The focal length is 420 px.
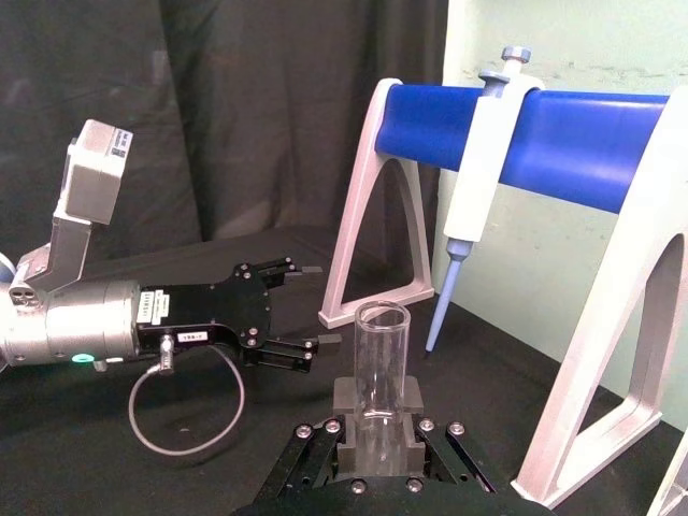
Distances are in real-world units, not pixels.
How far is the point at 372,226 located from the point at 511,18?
1.492 feet

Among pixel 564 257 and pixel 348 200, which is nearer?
pixel 348 200

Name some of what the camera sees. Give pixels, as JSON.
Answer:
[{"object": "tube", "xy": [382, 367]}]

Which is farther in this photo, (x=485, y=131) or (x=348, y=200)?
(x=348, y=200)

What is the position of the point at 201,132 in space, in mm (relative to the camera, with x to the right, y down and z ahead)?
(-225, -200, 669)

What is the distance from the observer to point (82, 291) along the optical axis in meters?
0.30

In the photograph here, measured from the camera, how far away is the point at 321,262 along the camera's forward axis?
0.67m

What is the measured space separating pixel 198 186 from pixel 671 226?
0.63m

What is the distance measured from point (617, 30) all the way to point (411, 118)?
15.98 inches

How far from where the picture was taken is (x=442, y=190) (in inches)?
34.81

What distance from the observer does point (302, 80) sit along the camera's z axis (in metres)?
0.71

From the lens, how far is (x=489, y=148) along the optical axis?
0.29 metres

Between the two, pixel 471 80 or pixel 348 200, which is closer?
pixel 348 200

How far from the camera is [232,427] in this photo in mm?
336

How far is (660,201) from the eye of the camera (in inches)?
8.85

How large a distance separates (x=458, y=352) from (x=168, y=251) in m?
0.49

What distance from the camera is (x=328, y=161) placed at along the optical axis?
78.1cm

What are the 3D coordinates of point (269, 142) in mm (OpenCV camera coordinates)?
(-128, -201, 730)
